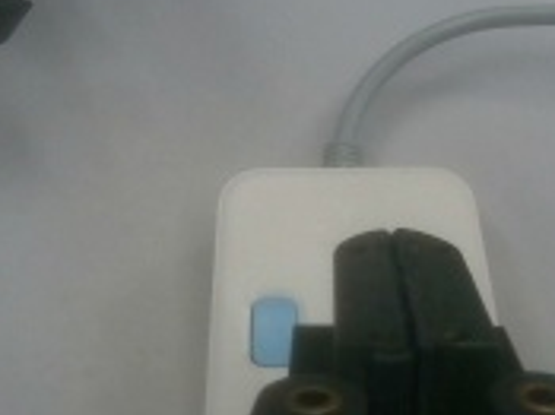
the point at (448, 96) further from lens than the point at (33, 372)
Reply YES or NO.
=> YES.
depth from camera for the point at (233, 150)
Report lengths in millimeters.
=> 235 millimeters.
Is the distance from the camera to the point at (448, 175) smaller than the distance from the camera to the point at (210, 137)? Reply YES or NO.
=> YES.
How far back from the lens is the point at (52, 1)? Report lengths in millimeters.
=> 279 millimeters.
From the camera, how far is the point at (118, 280)? Report lengths in millimeters.
=> 208 millimeters.
Q: distance between the point at (448, 175) and the point at (118, 280)? Report lengths in millimeters.
=> 101 millimeters.
